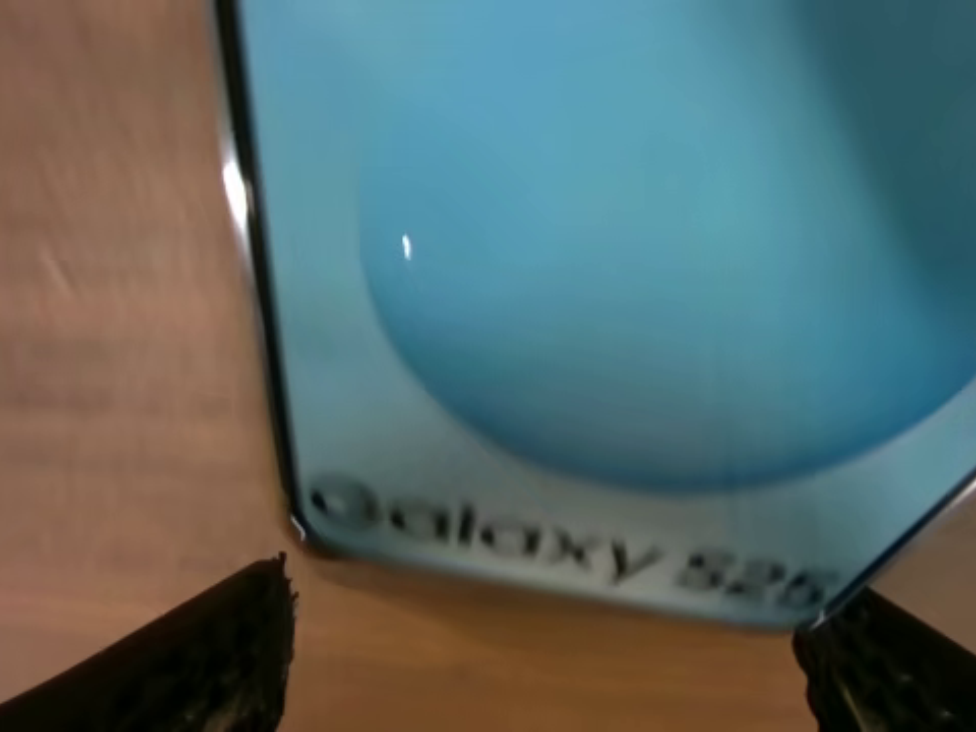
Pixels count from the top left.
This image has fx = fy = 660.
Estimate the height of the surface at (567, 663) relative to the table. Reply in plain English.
Measured up from the table, the surface at (567, 663) is at 0.0 inches.

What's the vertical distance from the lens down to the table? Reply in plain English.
The lens's height over the table is 2.0 inches.

